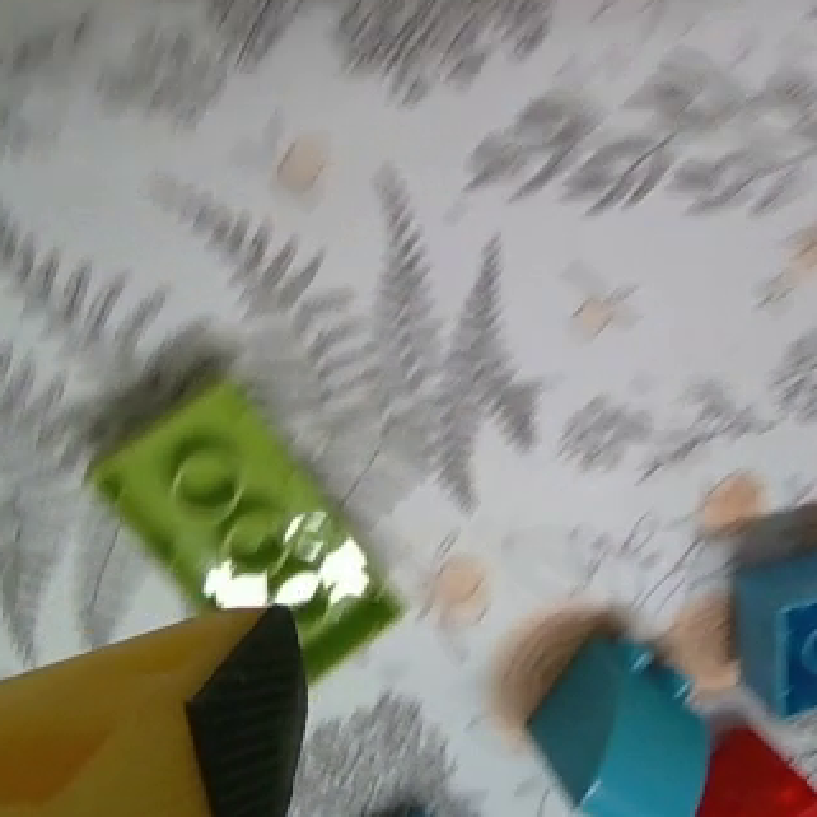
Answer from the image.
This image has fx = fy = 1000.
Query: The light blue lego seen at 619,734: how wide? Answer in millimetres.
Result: Around 41 millimeters
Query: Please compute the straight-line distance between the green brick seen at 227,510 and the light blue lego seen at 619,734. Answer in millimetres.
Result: Around 100 millimeters
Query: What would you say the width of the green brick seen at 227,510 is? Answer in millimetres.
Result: Around 32 millimeters
